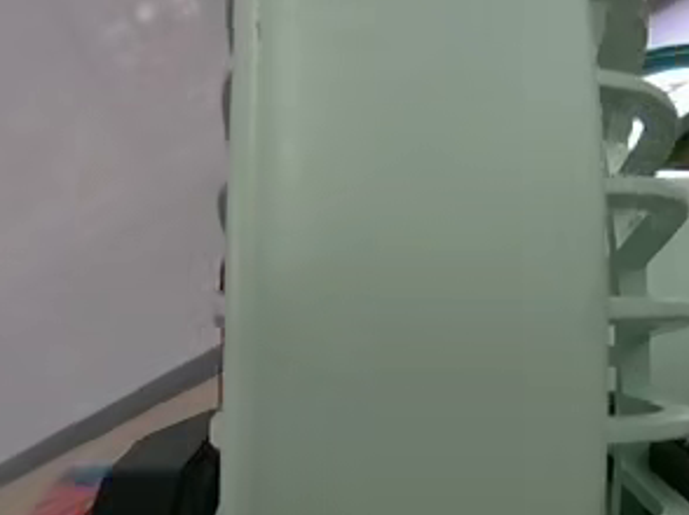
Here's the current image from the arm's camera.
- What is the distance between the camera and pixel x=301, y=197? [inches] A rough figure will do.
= 2
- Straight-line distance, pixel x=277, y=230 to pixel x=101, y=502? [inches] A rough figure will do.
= 1
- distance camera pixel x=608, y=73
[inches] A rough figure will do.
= 3
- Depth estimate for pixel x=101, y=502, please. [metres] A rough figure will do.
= 0.07
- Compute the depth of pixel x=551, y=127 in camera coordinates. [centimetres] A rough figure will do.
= 6
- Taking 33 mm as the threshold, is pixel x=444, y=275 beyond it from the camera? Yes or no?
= yes
